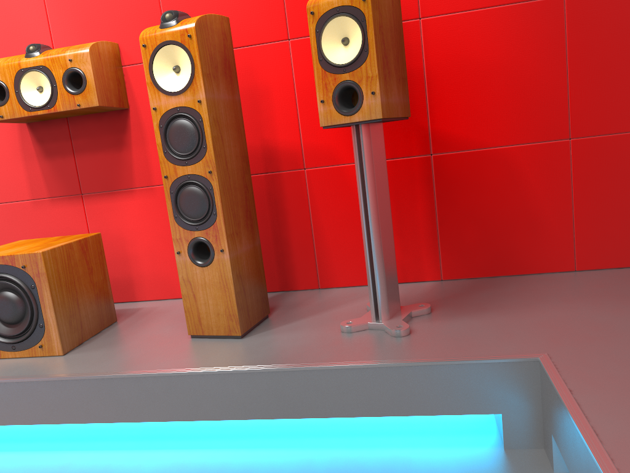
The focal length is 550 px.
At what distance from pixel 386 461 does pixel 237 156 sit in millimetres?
1041

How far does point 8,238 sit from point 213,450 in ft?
5.05

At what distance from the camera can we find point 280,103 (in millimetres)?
2159

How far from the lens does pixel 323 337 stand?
1.70 metres

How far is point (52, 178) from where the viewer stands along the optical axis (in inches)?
94.2

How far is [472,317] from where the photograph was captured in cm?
172

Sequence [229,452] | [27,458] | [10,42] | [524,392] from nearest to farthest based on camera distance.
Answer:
[524,392]
[229,452]
[27,458]
[10,42]

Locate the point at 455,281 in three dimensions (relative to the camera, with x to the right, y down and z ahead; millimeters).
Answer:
(554, 176, 2152)

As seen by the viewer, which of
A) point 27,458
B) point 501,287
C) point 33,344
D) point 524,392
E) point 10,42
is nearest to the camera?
point 524,392

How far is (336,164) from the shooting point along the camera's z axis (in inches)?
85.3

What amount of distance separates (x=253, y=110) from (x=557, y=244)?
1.29 meters

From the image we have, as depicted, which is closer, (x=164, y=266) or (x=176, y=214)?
(x=176, y=214)

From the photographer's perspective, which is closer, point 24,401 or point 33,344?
point 24,401

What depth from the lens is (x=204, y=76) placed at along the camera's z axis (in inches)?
65.1

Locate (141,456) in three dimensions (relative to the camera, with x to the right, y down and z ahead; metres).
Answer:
(-0.52, 0.65, 1.62)

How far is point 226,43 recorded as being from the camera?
1.79 metres

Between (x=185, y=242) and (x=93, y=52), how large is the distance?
0.86 m

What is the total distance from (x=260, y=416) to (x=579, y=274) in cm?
130

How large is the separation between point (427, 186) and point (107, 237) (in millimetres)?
1389

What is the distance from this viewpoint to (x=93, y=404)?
1.63 metres

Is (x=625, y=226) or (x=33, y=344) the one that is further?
(x=625, y=226)

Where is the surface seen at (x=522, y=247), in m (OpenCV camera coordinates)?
(0.80, 0.04, 2.10)

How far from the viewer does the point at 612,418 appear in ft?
3.51
